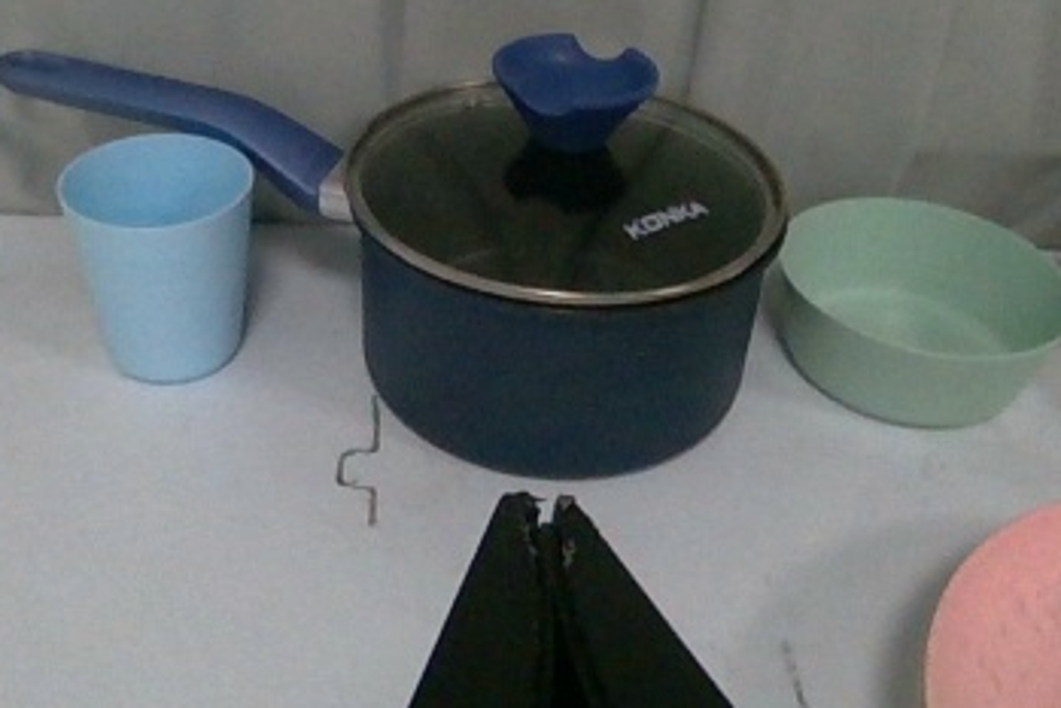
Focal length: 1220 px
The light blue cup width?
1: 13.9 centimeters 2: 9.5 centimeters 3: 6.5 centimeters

3

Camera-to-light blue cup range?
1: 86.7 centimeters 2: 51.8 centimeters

2

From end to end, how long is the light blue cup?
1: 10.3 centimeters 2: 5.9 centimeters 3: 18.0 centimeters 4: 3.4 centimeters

1

